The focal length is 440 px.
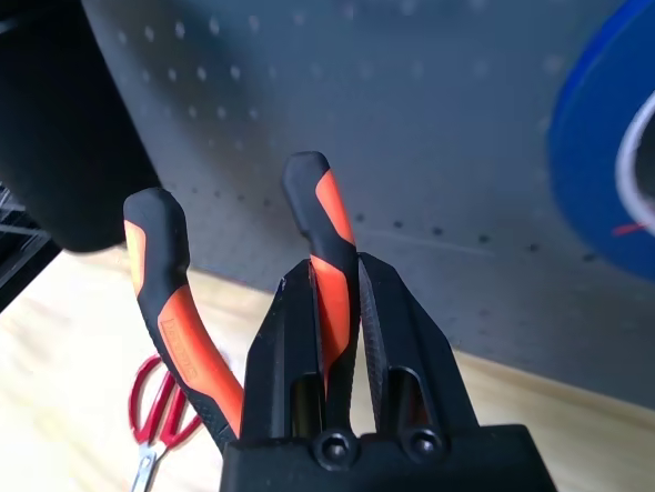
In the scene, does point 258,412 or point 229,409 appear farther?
point 229,409

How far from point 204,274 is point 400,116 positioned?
0.333 meters

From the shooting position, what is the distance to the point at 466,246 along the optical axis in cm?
25.0

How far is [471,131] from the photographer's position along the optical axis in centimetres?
19.3

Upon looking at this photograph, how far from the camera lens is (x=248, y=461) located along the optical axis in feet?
0.214

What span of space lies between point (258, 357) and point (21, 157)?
170mm

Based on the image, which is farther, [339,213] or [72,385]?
[72,385]

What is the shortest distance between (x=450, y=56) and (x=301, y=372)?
0.464 feet

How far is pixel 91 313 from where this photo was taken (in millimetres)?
489

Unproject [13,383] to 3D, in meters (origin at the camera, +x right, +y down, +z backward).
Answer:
(-0.335, 0.147, -0.450)

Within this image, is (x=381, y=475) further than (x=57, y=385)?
No

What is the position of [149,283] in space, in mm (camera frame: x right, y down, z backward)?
(-48, 10, -116)

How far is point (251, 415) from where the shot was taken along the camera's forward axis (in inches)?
3.16

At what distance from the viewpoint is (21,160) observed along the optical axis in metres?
0.192

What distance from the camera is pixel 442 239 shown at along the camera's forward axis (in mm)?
255

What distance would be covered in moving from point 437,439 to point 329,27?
0.170 m

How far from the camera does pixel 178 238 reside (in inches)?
4.70

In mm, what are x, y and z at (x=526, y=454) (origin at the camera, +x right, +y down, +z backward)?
(30, 31, -66)

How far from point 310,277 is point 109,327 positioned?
42.8 cm

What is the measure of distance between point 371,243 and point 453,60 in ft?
0.447

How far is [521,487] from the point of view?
2.42 inches

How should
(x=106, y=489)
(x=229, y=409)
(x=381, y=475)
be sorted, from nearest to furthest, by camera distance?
(x=381, y=475)
(x=229, y=409)
(x=106, y=489)

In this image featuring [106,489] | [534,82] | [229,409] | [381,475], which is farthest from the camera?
[106,489]
